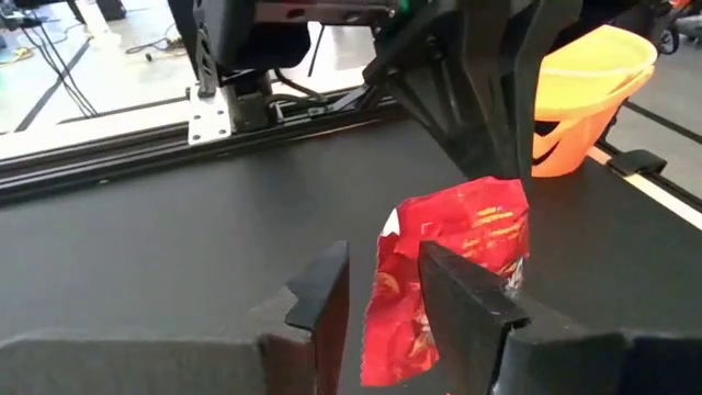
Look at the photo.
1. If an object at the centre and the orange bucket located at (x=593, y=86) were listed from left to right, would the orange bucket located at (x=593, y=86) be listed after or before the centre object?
After.
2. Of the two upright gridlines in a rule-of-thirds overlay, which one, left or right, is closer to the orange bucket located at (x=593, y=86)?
Right.
